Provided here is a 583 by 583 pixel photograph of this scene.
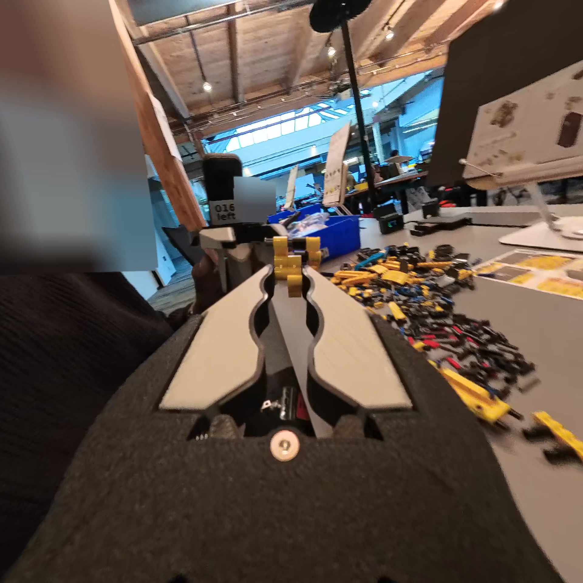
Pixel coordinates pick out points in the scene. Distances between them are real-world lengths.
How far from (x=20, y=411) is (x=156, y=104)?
2350mm

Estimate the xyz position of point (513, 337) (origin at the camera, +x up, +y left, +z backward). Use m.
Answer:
(-0.051, -0.248, -0.273)

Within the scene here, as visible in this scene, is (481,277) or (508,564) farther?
(481,277)

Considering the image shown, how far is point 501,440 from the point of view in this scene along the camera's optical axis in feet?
0.610

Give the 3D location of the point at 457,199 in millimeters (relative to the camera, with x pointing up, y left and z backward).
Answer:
(991, -1793, -2648)

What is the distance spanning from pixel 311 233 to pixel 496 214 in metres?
0.523

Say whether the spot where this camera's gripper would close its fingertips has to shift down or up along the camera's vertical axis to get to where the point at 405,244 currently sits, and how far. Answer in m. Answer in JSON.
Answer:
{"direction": "up", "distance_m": 0.111}

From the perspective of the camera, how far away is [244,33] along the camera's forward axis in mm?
3760

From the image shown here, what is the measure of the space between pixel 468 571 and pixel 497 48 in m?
0.701

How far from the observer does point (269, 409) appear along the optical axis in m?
0.330

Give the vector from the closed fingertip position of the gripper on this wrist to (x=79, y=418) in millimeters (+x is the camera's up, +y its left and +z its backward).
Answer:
(-124, 184, -60)

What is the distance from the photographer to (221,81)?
4894 mm

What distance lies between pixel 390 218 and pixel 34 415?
0.904 metres

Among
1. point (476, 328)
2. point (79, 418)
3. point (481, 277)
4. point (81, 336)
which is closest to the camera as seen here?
point (79, 418)

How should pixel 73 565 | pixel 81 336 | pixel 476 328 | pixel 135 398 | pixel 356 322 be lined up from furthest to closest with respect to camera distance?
pixel 476 328
pixel 81 336
pixel 356 322
pixel 135 398
pixel 73 565

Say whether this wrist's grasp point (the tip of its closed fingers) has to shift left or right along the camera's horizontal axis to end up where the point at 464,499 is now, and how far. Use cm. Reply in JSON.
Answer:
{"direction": "right", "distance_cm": 3.3}

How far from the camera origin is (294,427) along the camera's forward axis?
296mm

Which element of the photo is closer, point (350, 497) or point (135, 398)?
point (350, 497)

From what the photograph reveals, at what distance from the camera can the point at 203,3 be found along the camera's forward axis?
1859 mm

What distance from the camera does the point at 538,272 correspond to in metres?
0.371

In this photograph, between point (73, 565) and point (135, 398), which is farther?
point (135, 398)

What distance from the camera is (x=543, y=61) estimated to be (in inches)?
14.76

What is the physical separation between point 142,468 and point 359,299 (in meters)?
0.433

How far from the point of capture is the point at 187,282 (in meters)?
4.944

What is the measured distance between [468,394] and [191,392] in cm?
24.5

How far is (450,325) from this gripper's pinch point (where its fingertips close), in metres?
0.266

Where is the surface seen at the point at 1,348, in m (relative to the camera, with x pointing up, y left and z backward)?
(-0.045, 0.230, -0.194)
